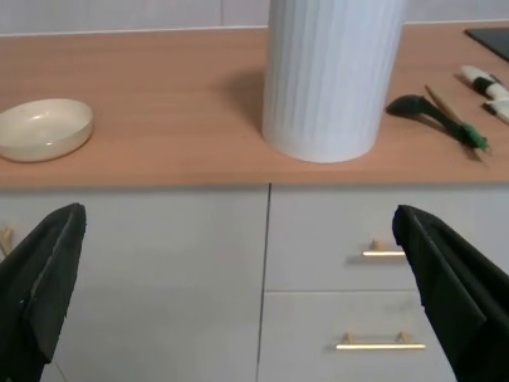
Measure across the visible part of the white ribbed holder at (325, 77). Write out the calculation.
Physical size ≈ 13.1 cm
Edge pixels: (265, 74), (387, 82)
Apparent size = √((387 − 265)² + (82 − 74)²) = 122 px
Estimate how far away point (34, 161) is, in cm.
48.9
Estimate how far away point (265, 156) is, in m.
0.487
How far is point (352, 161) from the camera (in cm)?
47.8
